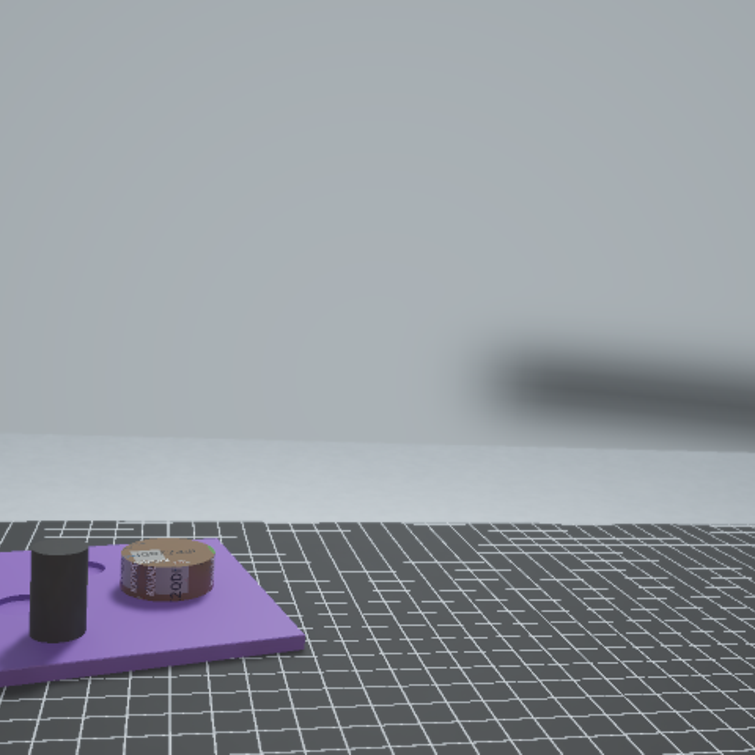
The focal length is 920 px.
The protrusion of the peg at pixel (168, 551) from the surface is 2.0 centimetres.
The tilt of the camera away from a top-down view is 83°.
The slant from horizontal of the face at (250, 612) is 0°.
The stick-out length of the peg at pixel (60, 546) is 4.5 centimetres.
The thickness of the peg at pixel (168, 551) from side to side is 5.5 centimetres.
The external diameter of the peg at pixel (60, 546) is 2.8 centimetres.
